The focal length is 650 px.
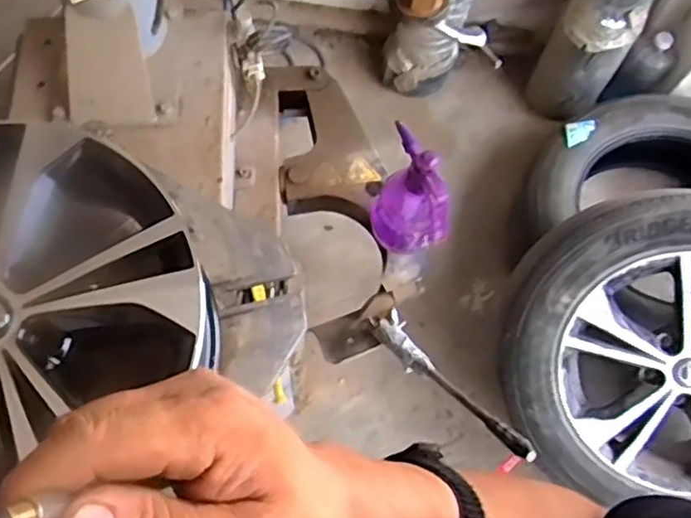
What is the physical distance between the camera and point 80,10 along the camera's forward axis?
1.021 metres

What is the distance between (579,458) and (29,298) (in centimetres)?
98.4

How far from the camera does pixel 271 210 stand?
124.2cm

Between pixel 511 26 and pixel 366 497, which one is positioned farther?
pixel 511 26

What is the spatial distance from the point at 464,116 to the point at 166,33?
77.6 centimetres

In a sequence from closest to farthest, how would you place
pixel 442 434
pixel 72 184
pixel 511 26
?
pixel 72 184 → pixel 442 434 → pixel 511 26

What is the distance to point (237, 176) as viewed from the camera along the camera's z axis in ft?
4.042

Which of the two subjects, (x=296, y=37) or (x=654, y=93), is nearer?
(x=654, y=93)

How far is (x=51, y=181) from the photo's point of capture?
0.662 m

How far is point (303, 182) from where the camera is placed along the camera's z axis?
4.088 feet

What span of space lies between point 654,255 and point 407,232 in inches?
16.31

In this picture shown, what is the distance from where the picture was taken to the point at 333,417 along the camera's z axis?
1.416 metres

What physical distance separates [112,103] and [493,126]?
3.117ft

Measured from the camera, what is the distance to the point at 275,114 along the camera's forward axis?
132.0 cm

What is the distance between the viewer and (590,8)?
54.06 inches

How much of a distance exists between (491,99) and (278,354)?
111.4cm

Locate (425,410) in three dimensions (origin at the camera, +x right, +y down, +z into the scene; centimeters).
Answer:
(16.8, 32.8, 146.9)

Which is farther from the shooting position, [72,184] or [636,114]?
[636,114]

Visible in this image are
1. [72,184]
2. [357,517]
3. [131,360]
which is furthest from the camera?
[131,360]

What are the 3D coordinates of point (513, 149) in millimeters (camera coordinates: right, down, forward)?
(400, -269, 1632)

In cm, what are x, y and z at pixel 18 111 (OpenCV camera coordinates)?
(-59.6, -26.8, 112.4)

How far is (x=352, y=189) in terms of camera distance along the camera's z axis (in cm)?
125.2

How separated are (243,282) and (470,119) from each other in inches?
38.82
